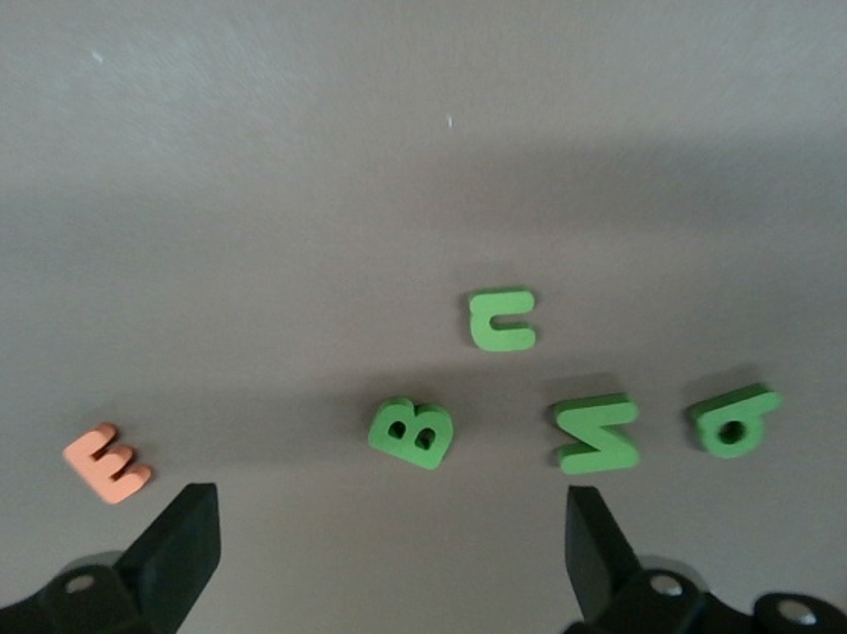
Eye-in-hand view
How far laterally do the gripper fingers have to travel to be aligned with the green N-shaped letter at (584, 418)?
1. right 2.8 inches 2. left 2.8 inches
1

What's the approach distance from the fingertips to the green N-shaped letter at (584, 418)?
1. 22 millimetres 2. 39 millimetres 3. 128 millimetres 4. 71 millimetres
4

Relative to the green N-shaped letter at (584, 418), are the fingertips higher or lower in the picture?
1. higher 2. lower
2

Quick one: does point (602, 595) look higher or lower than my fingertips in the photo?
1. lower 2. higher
1

